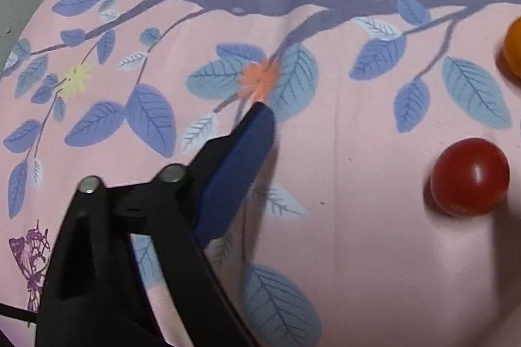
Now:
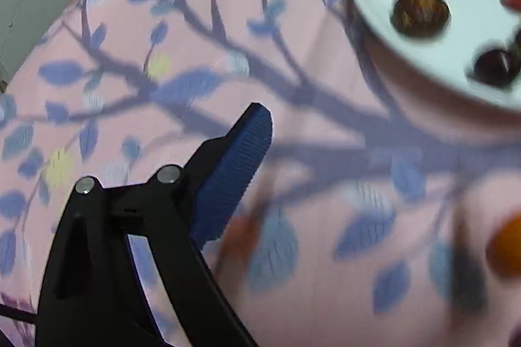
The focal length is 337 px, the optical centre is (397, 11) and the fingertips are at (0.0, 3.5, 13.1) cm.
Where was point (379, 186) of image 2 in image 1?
[387, 20]
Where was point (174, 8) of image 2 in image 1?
out of view
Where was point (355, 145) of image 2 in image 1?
out of view
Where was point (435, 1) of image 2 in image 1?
out of view
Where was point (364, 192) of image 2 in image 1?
[374, 24]
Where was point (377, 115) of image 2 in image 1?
out of view
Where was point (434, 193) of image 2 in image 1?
[439, 19]
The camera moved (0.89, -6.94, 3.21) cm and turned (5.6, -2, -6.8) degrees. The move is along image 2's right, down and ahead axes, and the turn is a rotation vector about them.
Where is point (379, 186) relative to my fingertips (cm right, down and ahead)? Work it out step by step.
Same point in image 1: (387, 20)
Lens distortion: too large to triangulate
Depth by eye ≈ 15.7 cm
Right of the camera ≈ -0.9 cm
Down from the camera ≈ 9.1 cm
Offset = (right, down, depth) - fingertips = (-0.9, 9.1, 15.7) - (0.0, 3.5, 13.1) = (-0.9, 5.6, 2.6) cm
Between the fingers? no
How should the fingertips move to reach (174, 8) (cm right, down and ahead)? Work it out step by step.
Same point in image 1: out of view, so can't triangulate
Depth by eye ≈ 24.3 cm
Right of the camera ≈ -19.1 cm
Down from the camera ≈ -0.2 cm
Offset = (right, down, depth) - fingertips = (-19.1, -0.2, 24.3) - (0.0, 3.5, 13.1) = (-19.1, -3.7, 11.2) cm
Between the fingers? no
